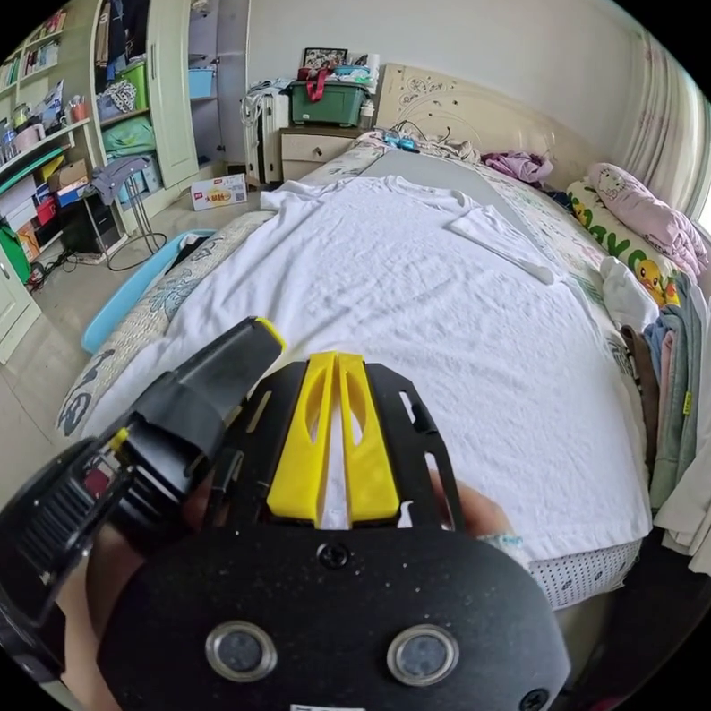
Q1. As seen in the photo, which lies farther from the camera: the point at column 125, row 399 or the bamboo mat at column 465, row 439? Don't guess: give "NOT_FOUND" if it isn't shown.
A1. NOT_FOUND

Q2. Tell me the distance from the viewpoint to the point at column 502, row 177. Report lengths in centimetres.
A2. About 115.1 centimetres.

Q3. Where in the image do you see the white short sleeve shirt, and how far from the camera (in centimetres)? Don't guess: give "NOT_FOUND" if it isn't shown.
A3. column 407, row 300, 24.8 centimetres

